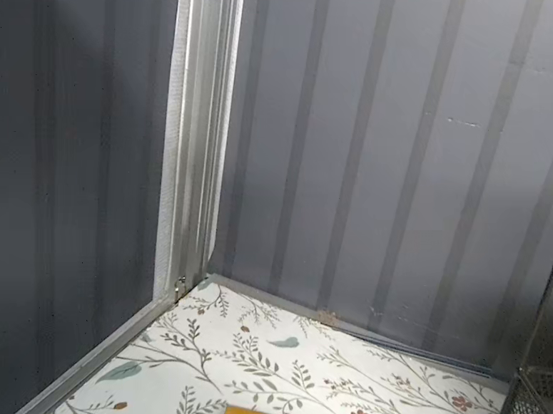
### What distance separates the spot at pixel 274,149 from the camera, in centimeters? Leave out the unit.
48.0

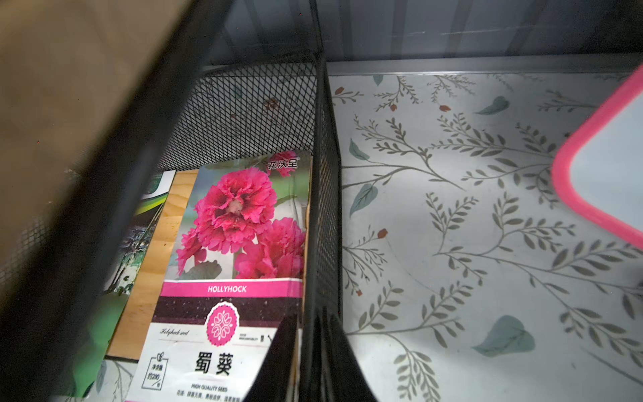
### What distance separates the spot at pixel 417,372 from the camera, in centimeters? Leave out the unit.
13.7

